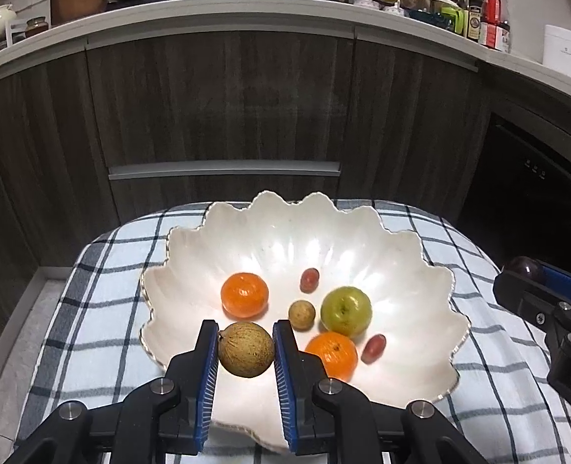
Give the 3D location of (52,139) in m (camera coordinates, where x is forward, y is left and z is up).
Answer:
(0.579, 0.575, 0.250)

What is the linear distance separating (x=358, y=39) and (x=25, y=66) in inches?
30.41

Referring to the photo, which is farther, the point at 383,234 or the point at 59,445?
the point at 383,234

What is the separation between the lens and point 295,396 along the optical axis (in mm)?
70

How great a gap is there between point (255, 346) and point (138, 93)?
0.661 metres

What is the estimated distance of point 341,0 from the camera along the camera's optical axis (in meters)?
0.789

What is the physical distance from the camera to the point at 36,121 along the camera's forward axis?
539 mm

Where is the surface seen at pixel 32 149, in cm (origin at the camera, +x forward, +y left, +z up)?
(57.7, 65.0, 23.6)

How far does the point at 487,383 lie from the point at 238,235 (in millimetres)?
318

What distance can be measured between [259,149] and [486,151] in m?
0.605

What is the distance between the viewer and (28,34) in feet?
2.185

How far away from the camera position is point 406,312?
0.946 ft

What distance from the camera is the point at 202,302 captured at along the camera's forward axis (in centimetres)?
28.2

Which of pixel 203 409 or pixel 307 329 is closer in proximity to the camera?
pixel 203 409

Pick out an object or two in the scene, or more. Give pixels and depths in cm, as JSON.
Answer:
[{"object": "brown rough-skinned round fruit", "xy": [246, 349], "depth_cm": 10.0}, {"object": "dark wood cabinet fronts", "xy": [223, 101], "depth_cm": 61.8}, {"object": "checked cloth", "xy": [90, 311], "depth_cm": 26.7}]

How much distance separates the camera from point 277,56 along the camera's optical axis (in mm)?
571

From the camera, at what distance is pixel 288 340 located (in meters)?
0.100
